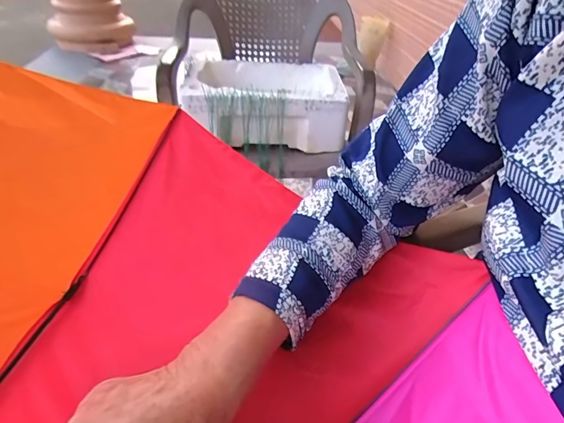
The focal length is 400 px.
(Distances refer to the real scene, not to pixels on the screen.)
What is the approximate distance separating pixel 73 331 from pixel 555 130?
39.3 centimetres

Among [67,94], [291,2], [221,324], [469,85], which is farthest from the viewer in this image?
[291,2]

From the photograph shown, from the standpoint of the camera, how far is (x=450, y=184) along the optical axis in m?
0.298

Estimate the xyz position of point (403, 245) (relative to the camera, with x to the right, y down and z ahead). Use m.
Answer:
(0.111, 0.031, 0.364)

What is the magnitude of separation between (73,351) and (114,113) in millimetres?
240

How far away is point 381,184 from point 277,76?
0.858 m

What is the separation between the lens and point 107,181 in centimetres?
44.2

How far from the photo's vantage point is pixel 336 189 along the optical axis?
33.6 centimetres

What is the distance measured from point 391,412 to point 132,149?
0.369 m

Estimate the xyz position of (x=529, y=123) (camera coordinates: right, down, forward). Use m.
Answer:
(0.130, -0.046, 0.205)

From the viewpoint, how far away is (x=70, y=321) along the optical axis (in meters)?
0.366

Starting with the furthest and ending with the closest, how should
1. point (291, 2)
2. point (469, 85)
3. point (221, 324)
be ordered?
1. point (291, 2)
2. point (221, 324)
3. point (469, 85)

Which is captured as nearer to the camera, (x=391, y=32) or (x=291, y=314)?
(x=291, y=314)

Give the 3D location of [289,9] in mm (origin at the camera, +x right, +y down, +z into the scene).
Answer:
(22, -530, 1059)

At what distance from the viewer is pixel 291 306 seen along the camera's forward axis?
0.280 m

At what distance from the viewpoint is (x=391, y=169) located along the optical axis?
307mm

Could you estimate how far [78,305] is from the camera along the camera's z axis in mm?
376

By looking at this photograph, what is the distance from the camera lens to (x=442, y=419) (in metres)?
0.264

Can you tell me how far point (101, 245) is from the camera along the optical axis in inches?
15.43

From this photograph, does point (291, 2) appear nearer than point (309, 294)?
No

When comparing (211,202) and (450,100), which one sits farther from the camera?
(211,202)

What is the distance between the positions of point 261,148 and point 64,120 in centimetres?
53.6

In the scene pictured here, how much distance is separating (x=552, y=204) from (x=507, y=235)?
0.135 ft
